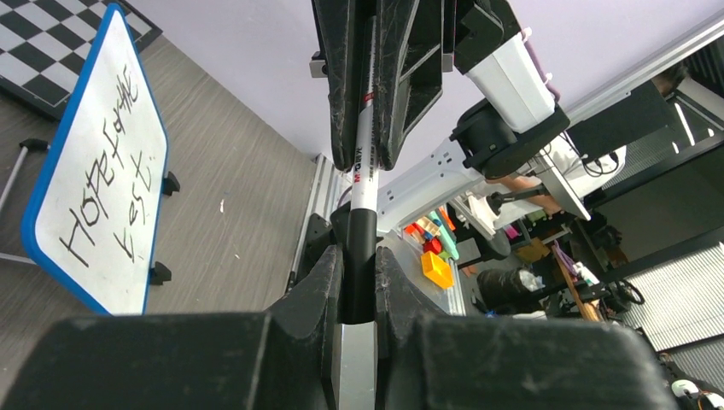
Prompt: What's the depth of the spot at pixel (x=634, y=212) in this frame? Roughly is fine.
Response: around 431 cm

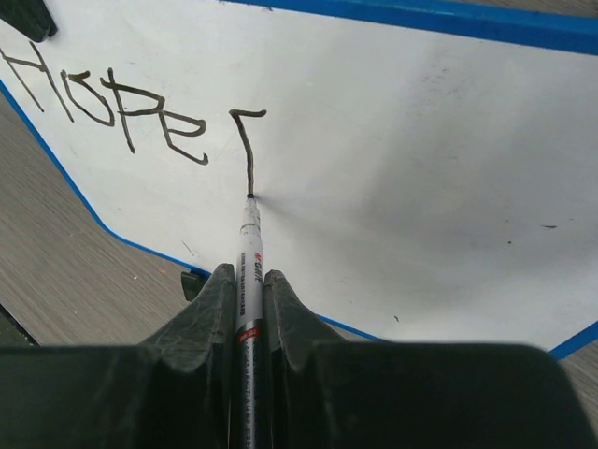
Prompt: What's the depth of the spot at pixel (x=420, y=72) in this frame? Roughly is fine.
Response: around 11 cm

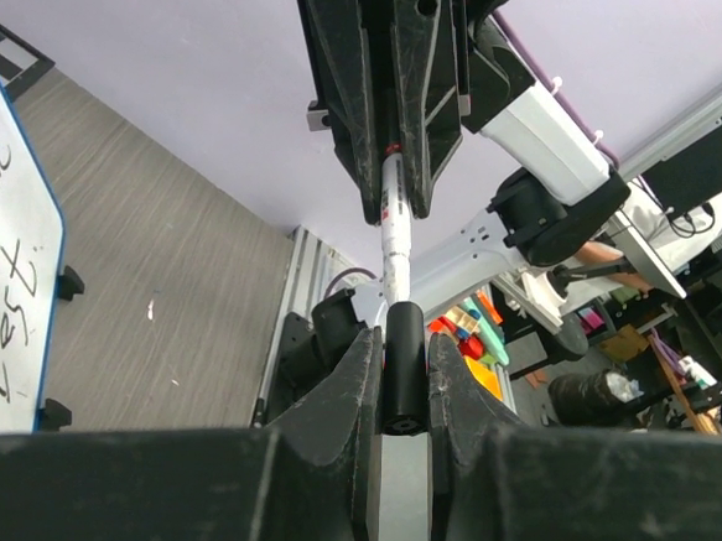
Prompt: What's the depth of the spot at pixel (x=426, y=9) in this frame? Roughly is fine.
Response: around 20 cm

